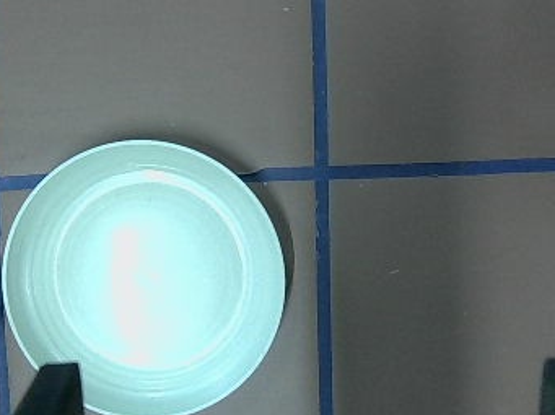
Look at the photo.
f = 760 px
[request] Distance, please: fingertips to the plate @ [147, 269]. Use cm.
[reply] 39.7
